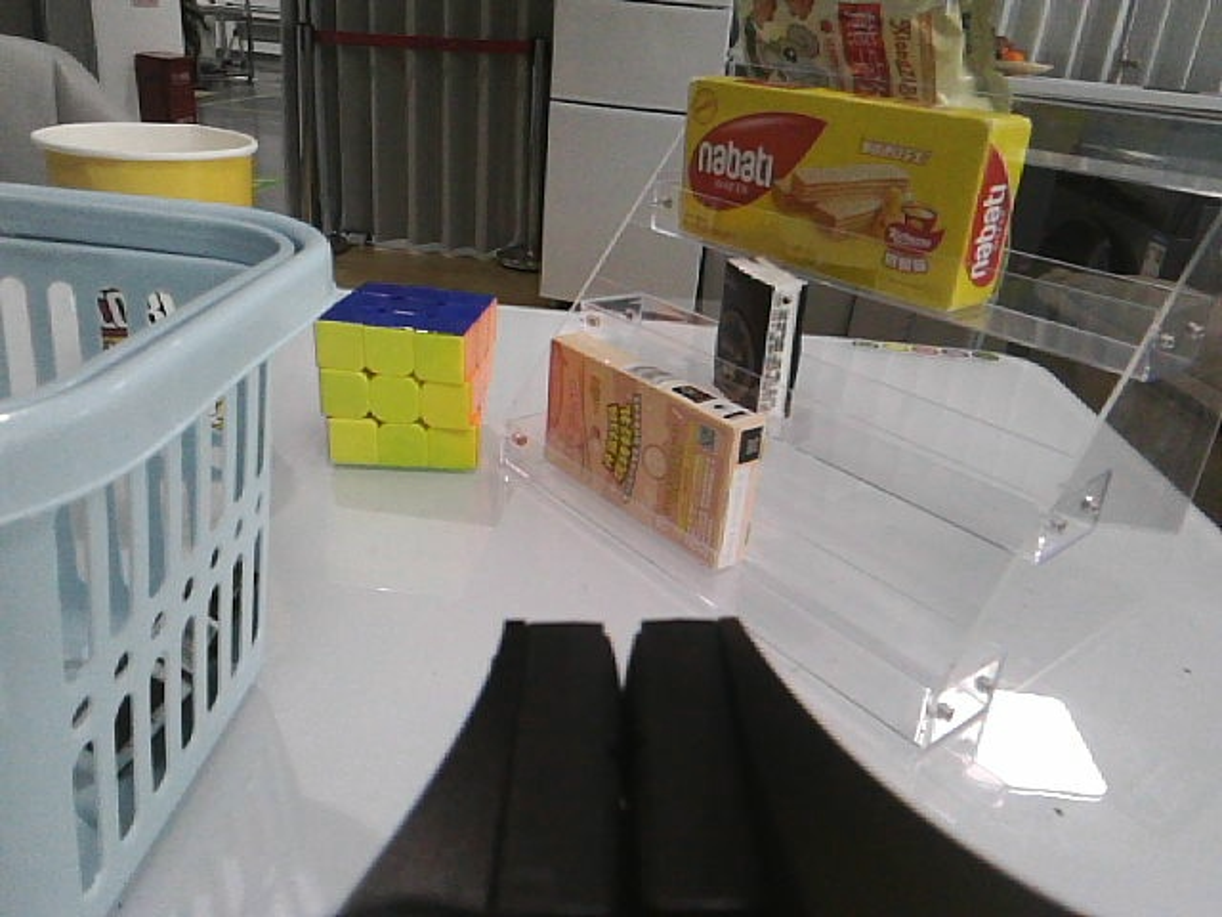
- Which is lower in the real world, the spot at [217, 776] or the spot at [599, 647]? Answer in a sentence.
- Of the spot at [217, 776] and the spot at [599, 647], the spot at [217, 776] is lower.
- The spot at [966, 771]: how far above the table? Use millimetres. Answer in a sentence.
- Measured up from the table, the spot at [966, 771] is at 0 millimeters.
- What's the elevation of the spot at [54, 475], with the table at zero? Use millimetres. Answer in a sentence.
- Measured up from the table, the spot at [54, 475] is at 173 millimeters.
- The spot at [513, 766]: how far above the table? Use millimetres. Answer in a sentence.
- Relative to the table, the height of the spot at [513, 766] is 199 millimeters.
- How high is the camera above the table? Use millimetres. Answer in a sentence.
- The lens's height over the table is 262 millimeters.
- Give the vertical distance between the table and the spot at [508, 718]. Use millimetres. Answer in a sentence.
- Measured up from the table, the spot at [508, 718] is at 198 millimeters.
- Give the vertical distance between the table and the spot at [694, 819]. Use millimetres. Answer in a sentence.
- The spot at [694, 819] is 200 millimeters above the table.
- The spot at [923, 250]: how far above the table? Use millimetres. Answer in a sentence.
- The spot at [923, 250] is 174 millimeters above the table.
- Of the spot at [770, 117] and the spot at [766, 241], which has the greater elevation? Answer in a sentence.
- The one that's higher is the spot at [770, 117].
